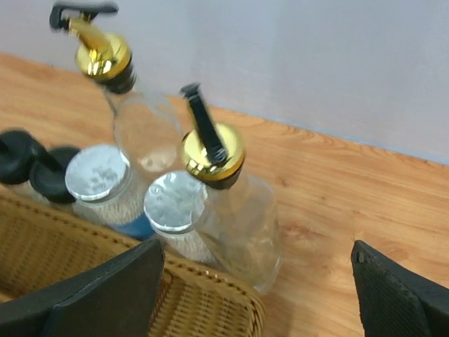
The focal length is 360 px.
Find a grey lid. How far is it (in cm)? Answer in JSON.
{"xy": [172, 192], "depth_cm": 31.4}
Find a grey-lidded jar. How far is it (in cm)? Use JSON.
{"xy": [105, 186], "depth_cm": 32.0}
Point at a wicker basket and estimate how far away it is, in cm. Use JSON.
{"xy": [1, 247], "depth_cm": 45.5}
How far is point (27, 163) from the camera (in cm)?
39.0
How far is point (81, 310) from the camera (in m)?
0.087
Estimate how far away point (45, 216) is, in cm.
41.4
